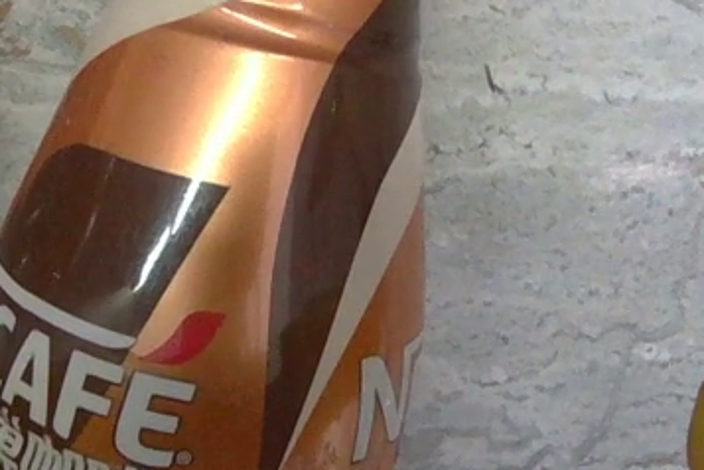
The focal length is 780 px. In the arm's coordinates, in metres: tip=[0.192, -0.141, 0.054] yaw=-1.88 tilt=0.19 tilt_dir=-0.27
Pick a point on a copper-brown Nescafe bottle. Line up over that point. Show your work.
Copper-brown Nescafe bottle: at (202, 311)
Spot straight below the gripper: (316, 425)
Offset right in the image: about -0.011 m
Offset up in the image: about 0.022 m
Image right, in the arm's axes = (cos(yaw), sin(yaw)) = (cos(-1.88), sin(-1.88)) = (-0.304, -0.953)
Image up, in the arm's axes = (-sin(yaw), cos(yaw)) = (0.953, -0.304)
Move = offset right * image right + offset up * image up = -0.011 * (-0.304, -0.953) + 0.022 * (0.953, -0.304) = (0.024, 0.004) m
New position = tip + move = (0.192, -0.141) + (0.024, 0.004) = (0.216, -0.137) m
Length of the move = sqrt(0.024^2 + 0.004^2) = 0.024 m
Already lined up (within 0.02 m)? 0.024 >= 0.02, so no
